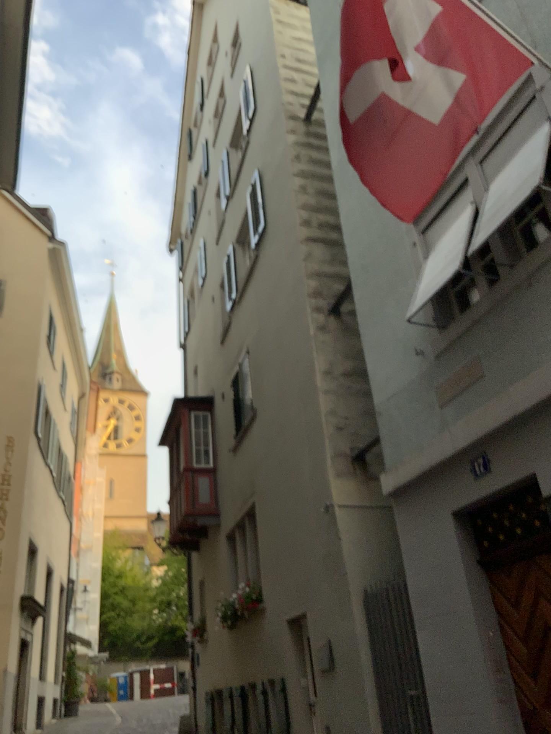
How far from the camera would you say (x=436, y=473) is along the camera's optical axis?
16.4 ft

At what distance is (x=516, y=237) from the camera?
4.70 meters

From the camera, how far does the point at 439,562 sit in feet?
15.9

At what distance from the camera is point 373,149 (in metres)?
3.24

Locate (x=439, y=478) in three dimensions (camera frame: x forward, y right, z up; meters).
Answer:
(4.97, 1.30, -0.91)

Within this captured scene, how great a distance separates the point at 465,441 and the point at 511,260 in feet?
4.58

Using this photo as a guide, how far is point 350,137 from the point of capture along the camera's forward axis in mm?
3303

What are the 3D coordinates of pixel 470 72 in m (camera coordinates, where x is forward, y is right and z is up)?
(3.34, 1.04, 1.58)

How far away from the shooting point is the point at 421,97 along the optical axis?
131 inches

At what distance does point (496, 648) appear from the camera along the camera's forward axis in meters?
4.39

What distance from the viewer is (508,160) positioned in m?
4.62

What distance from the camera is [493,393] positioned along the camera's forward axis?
14.8 feet

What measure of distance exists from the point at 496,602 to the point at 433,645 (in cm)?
66

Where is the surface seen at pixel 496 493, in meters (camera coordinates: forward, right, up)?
(4.44, 1.57, -0.92)
